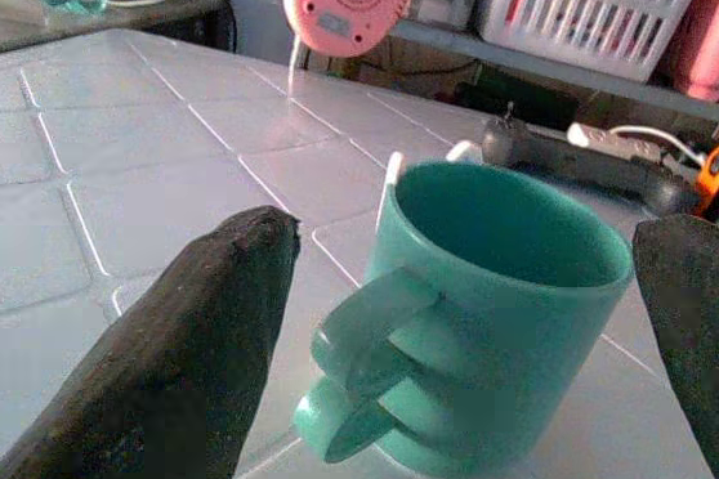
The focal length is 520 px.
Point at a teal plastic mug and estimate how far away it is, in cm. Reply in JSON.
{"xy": [496, 314], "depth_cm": 14.4}
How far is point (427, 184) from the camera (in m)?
0.196
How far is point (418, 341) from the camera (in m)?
0.156
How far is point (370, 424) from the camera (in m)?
0.164
